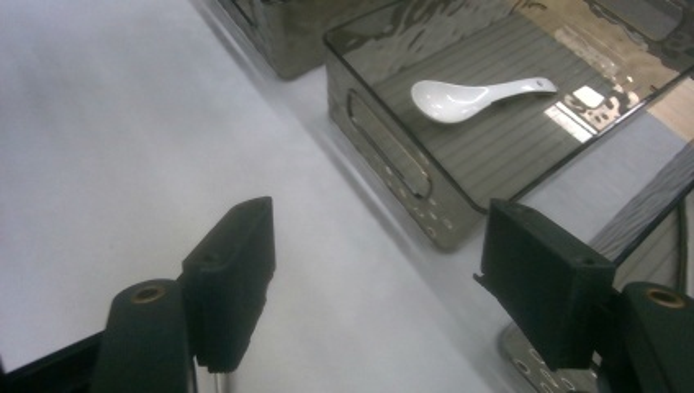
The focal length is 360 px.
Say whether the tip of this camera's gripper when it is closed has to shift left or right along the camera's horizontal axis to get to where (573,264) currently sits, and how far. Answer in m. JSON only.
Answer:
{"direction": "right", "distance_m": 0.035}

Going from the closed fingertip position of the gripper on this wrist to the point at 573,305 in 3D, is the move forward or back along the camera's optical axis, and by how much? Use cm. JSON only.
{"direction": "back", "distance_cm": 4.4}

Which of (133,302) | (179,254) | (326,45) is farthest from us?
(179,254)

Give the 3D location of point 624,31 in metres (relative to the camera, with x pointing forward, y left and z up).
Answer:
(0.309, -0.243, 0.144)

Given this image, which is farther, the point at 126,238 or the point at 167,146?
the point at 167,146

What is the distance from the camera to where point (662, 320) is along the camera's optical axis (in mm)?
58

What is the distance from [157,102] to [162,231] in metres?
0.117

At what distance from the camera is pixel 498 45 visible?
32.8 cm

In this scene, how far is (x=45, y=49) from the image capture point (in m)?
0.316

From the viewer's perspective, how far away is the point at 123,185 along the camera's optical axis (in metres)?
0.263

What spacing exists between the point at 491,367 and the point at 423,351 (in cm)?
4.2

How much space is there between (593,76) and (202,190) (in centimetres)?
34.6

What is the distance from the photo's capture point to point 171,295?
0.211 ft

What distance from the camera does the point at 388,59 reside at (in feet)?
0.943

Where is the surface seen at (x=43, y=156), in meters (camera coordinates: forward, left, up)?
(0.272, 0.234, 0.031)

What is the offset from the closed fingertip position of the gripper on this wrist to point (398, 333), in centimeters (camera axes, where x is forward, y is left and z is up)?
(11.2, -2.4, -8.0)

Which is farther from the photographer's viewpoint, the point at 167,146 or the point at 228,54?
the point at 228,54

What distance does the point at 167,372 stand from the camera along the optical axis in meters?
0.049

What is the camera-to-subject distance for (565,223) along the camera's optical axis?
0.257m

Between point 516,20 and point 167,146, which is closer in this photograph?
point 167,146

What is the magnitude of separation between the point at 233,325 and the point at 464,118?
0.249m

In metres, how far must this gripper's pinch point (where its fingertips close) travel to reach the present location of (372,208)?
0.147

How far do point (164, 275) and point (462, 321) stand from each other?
0.198 m

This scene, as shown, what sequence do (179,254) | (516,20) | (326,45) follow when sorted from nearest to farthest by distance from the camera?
(326,45), (179,254), (516,20)

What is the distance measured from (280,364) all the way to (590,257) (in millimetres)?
193

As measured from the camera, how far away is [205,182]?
0.871 feet

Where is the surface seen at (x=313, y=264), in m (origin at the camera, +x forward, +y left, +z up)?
(0.241, 0.022, -0.046)
